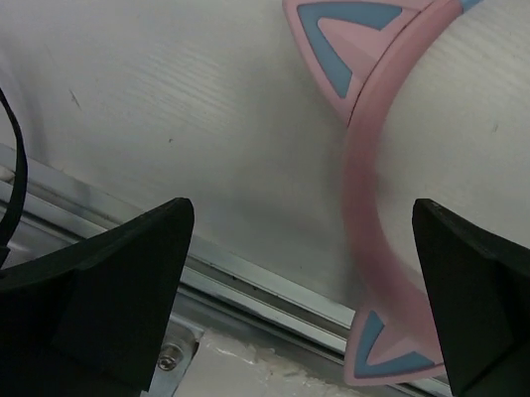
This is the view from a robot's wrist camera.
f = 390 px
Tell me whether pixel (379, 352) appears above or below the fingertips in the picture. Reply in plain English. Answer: Pixel (379, 352) appears below the fingertips in the picture.
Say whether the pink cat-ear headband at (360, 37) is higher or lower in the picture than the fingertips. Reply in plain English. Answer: In the picture, the pink cat-ear headband at (360, 37) appears higher than the fingertips.
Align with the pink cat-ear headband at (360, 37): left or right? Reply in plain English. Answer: With the gripper as reference, the pink cat-ear headband at (360, 37) sits to the right.
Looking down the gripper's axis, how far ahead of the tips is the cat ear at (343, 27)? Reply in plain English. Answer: Moving straight along its axis, the tool tip reaches the level of the cat ear at (343, 27) after 4.7 centimeters.
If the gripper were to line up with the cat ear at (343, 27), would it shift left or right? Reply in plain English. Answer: To line up with the cat ear at (343, 27), the gripper must shift right.
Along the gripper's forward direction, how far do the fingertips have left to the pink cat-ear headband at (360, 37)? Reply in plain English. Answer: Ignoring sideways offset, the pink cat-ear headband at (360, 37) is ahead of the fingertips along the tool axis by 4.5 centimeters.
